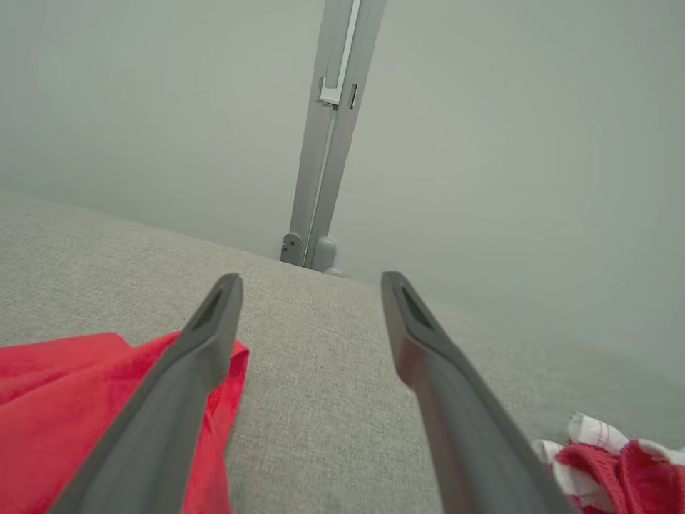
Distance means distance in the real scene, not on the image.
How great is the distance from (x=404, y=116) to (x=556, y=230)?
0.261m

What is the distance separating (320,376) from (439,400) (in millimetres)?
177

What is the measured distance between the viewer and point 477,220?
0.534 metres

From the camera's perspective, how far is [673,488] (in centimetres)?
19.5

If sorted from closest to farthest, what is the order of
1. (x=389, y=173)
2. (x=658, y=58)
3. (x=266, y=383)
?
(x=266, y=383) < (x=658, y=58) < (x=389, y=173)

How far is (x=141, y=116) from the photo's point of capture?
51.8 centimetres

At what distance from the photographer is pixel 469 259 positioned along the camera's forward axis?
1.863 feet

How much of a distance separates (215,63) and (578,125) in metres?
0.462

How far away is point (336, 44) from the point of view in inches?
17.42

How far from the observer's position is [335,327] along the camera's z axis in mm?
283

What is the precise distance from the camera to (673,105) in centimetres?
39.8

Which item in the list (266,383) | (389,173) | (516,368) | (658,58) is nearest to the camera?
(266,383)

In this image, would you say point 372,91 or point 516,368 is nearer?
point 516,368

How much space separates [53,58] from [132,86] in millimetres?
141

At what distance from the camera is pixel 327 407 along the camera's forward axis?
222 mm

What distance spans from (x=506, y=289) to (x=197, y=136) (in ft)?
1.762

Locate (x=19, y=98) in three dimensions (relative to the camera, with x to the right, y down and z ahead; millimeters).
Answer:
(-556, -276, 526)

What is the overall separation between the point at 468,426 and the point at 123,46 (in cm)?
61.8

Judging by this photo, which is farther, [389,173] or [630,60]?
[389,173]

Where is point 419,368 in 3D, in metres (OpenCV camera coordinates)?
(0.018, 0.026, 0.084)

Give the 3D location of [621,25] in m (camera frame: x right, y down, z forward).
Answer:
(0.280, -0.233, 0.371)

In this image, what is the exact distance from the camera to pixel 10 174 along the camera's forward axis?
2.023 feet
